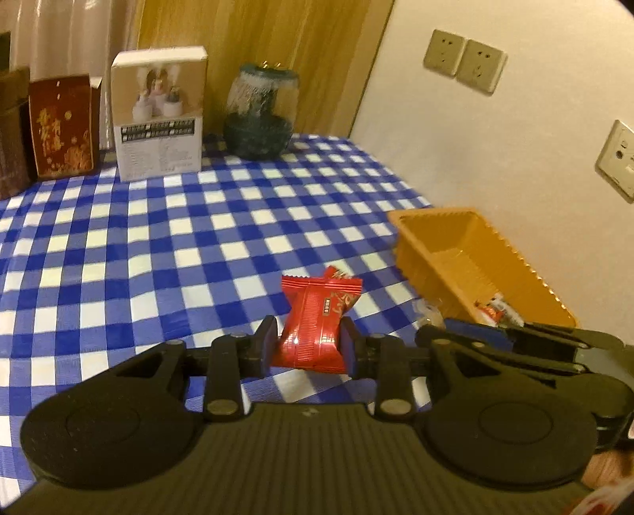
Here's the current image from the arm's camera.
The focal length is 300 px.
Prompt: Work out how far the red snack packet at (317, 321) is from the point at (379, 189). Measure in inches.
Response: 16.9in

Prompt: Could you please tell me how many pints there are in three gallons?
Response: 24 pints

Prompt: So how far away from us is the red snack packet at (317, 321) in this picture? Measure in inches.
Response: 5.8in

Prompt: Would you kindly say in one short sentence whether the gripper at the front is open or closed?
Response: The gripper is closed around a red packet.

Prompt: What is the distance between the camera and the point at (379, 189)? Measure in inches.
Response: 20.8in

Prompt: Would you say the point at (234, 223) sits under 20in away from the camera? (yes/no)
Response: yes

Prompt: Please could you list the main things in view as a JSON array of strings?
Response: ["black gripper", "red packet", "orange tray", "blue and white checked tablecloth", "white box with a picture", "brown box", "glass jar", "wall sockets"]

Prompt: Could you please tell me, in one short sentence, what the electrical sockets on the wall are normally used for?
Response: They are normally used for plugging in electrical devices to give them power.

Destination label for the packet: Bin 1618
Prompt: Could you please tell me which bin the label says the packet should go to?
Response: Bin 1618

